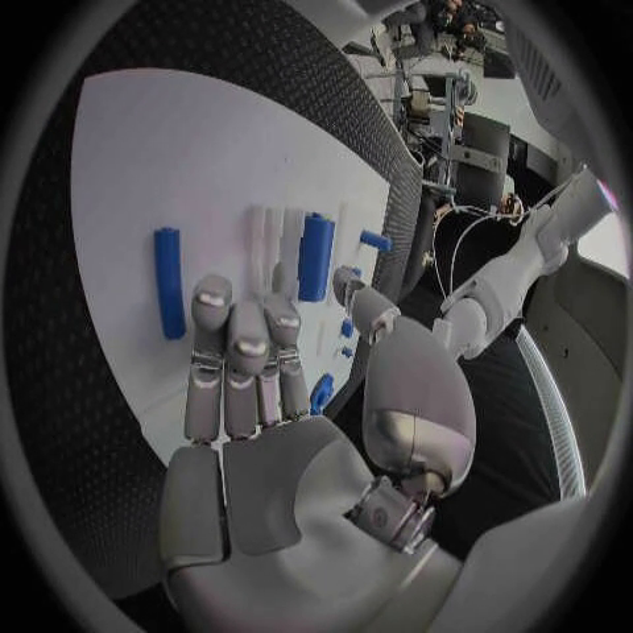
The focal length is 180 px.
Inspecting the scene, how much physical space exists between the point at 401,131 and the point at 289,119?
110.5 centimetres

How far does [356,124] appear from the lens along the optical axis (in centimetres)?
16.3

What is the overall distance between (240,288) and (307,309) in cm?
9.0

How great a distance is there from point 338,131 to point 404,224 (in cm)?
36.6

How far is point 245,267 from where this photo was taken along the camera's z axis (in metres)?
0.123

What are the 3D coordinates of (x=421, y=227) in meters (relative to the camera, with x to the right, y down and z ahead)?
(0.806, -0.514, 1.094)

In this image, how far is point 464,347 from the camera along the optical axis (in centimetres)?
23.7

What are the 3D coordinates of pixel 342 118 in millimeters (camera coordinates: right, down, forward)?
(33, -168, 143)

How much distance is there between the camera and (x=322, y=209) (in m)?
0.162

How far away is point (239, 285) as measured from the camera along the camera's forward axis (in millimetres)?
124

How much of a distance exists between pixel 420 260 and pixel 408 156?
3.579ft

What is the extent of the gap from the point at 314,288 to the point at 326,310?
0.084 m

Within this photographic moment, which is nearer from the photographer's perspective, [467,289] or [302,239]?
[302,239]

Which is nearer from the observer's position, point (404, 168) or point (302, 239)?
point (302, 239)

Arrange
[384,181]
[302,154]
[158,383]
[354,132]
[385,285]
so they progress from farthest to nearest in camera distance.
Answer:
[385,285] → [384,181] → [354,132] → [302,154] → [158,383]

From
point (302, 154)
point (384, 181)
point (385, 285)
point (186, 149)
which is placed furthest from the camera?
point (385, 285)

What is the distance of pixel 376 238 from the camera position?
0.215 m

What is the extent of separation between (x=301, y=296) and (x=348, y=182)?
12.3 centimetres

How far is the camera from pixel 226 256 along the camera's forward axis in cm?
10.9

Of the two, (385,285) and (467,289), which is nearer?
(467,289)

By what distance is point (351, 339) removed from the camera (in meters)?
0.354

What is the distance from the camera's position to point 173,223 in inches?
3.01

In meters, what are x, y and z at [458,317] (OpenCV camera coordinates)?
(0.262, 0.003, 0.252)
